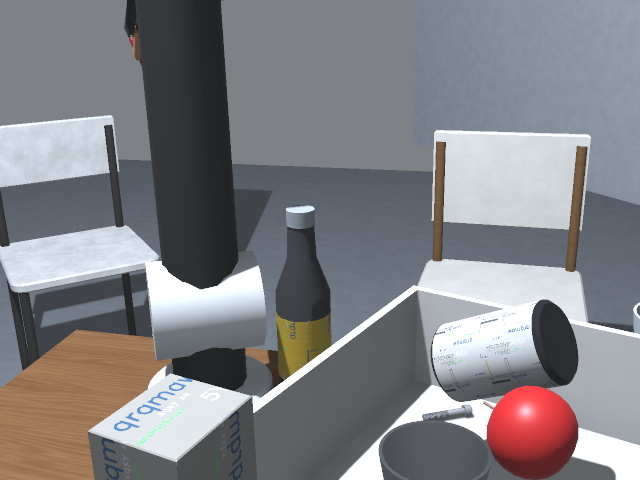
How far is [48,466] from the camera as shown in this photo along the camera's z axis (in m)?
0.730

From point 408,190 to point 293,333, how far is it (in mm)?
3986

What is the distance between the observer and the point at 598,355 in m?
0.733

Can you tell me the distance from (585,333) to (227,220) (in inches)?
14.97

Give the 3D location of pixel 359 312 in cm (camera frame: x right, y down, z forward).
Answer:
(16.0, 29.3, 293.6)

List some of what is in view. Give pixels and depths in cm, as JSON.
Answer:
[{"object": "bolt", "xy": [449, 413], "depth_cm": 78.4}, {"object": "bottle", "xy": [301, 297], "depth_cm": 76.1}]

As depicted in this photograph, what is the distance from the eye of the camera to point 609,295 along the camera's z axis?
9.976 feet

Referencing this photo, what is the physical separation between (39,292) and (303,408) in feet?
9.286

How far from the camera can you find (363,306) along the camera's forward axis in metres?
2.991

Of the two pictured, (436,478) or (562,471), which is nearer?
(436,478)

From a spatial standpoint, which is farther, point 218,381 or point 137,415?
point 218,381

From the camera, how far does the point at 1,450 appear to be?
2.486 ft

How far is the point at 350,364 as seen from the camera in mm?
724

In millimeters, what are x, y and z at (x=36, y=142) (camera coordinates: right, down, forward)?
(-923, -317, 2363)

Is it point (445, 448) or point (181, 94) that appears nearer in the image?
point (445, 448)

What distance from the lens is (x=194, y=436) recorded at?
0.402 meters

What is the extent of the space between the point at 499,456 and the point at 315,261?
283 mm

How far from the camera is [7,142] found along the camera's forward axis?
7.612ft
